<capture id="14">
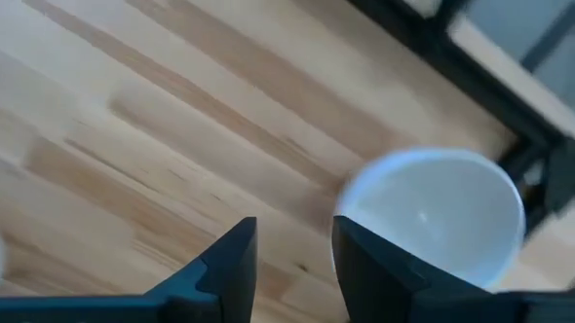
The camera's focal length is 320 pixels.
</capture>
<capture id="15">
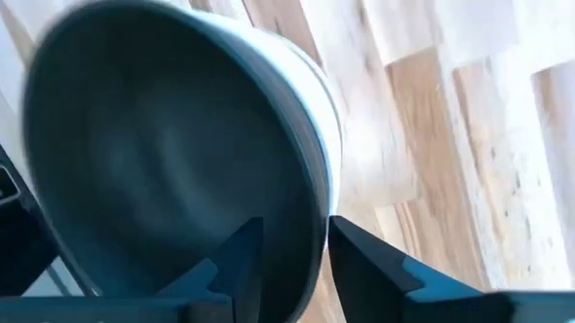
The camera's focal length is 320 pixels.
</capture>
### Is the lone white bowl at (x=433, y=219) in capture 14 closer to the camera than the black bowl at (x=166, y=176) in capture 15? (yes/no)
no

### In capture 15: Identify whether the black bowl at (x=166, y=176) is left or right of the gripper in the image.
left

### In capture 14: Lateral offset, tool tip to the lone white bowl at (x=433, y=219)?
154 millimeters right

